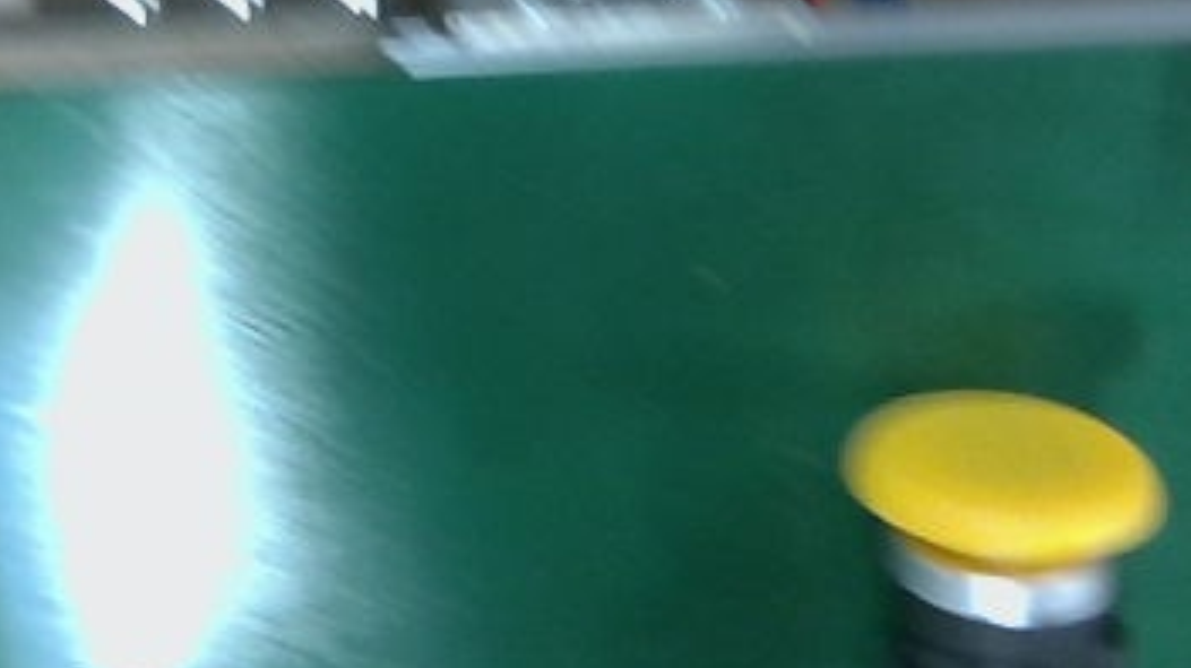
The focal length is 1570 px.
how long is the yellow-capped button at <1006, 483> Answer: 4.1cm
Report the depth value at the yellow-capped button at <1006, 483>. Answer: 20.7cm
